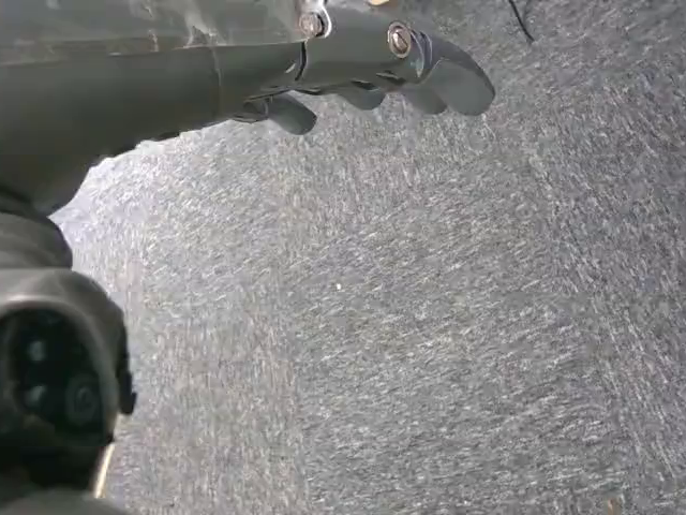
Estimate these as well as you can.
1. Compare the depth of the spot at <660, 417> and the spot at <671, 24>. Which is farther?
The spot at <671, 24>
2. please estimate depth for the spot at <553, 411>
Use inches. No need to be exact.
20 inches
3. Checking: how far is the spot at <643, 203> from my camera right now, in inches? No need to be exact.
20 inches
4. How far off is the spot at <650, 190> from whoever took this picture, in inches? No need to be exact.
20 inches
